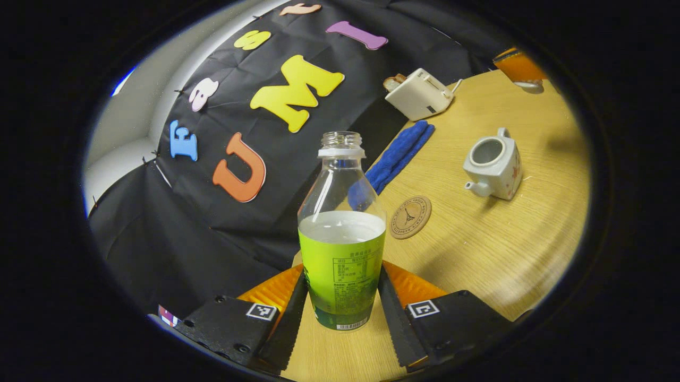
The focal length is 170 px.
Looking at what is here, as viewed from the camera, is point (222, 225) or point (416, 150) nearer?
point (416, 150)

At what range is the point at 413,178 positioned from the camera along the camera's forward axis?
0.363 meters

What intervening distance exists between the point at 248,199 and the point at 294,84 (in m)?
0.578

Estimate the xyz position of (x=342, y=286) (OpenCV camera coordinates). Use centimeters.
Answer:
(0.3, 6.7, 9.4)

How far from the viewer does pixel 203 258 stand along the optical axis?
1.802 feet

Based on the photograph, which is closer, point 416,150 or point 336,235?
point 336,235

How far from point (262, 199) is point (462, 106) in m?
0.812

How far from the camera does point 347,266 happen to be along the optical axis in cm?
9.1

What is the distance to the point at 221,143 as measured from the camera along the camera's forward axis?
603mm

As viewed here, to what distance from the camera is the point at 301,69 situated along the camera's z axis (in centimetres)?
49.3

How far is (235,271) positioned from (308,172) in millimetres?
620

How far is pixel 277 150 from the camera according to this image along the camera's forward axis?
23.73 inches

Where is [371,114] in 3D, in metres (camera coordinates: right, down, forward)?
(0.123, -0.340, 0.567)

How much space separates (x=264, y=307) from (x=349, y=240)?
0.063 meters

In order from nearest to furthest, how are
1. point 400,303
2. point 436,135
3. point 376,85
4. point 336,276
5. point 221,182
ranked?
point 400,303
point 336,276
point 436,135
point 376,85
point 221,182

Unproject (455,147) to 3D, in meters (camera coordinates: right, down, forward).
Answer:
(0.248, -0.115, 0.289)

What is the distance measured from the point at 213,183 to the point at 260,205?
11.19 inches

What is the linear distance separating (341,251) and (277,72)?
30.63 inches

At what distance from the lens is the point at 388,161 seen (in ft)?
1.428

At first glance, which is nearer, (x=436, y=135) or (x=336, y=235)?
(x=336, y=235)

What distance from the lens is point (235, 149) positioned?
60.6cm

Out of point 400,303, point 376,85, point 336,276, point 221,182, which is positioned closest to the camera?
point 400,303

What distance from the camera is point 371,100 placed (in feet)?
1.793
